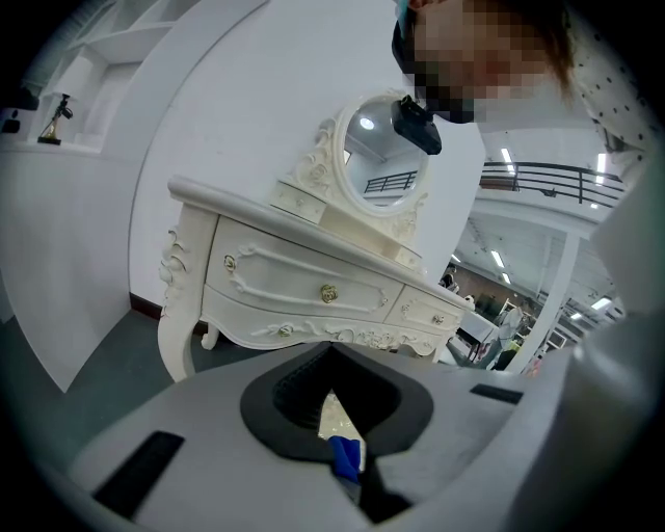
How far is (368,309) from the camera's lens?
34.5 cm

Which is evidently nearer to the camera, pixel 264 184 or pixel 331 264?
pixel 331 264

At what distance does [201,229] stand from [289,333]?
22.5 cm

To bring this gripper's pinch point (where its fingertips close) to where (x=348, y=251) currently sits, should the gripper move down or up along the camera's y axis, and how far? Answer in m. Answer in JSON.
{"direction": "up", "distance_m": 0.076}

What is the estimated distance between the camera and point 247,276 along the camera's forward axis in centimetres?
21.4

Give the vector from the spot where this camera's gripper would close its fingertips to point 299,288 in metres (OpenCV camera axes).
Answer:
(-0.059, -0.018, 0.140)

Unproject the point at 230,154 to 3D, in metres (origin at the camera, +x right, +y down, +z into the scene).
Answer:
(-0.382, -0.424, 0.457)

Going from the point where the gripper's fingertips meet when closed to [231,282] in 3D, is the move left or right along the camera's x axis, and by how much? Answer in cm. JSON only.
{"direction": "left", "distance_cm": 15.8}

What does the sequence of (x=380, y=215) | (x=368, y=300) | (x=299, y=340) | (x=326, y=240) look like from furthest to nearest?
(x=380, y=215), (x=368, y=300), (x=299, y=340), (x=326, y=240)

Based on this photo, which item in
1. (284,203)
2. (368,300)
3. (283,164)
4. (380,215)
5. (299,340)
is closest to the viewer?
(299,340)

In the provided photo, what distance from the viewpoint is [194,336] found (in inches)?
25.43

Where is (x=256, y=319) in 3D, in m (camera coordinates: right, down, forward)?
(-0.127, 0.089, 0.244)

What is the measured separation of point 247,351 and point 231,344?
10.2 cm

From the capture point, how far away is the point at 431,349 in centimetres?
49.5

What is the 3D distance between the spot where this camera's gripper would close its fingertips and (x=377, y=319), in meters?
0.295

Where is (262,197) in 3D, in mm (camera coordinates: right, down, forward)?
(-267, -266, 551)

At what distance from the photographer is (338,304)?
11.96 inches

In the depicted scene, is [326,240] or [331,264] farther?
[331,264]

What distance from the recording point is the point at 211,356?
0.609 metres

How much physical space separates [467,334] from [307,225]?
8.181ft

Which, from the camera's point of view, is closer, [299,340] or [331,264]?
[331,264]

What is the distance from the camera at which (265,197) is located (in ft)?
1.820

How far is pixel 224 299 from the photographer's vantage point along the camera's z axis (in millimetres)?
225

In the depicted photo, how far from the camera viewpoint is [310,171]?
532mm

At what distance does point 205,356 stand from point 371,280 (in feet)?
2.836

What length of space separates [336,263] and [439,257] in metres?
1.002

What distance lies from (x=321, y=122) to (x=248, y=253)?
0.634m
